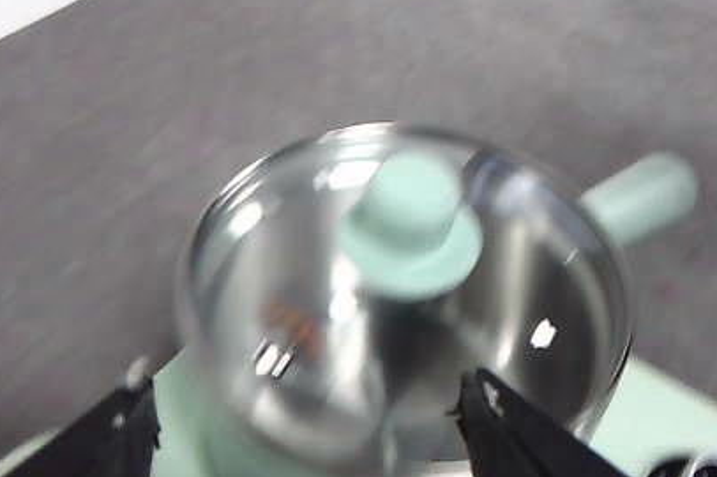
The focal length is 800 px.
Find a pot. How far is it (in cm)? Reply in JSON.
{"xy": [331, 341], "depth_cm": 32.7}
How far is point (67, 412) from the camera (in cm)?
41.4
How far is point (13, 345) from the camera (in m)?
0.45
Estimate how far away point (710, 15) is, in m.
0.69
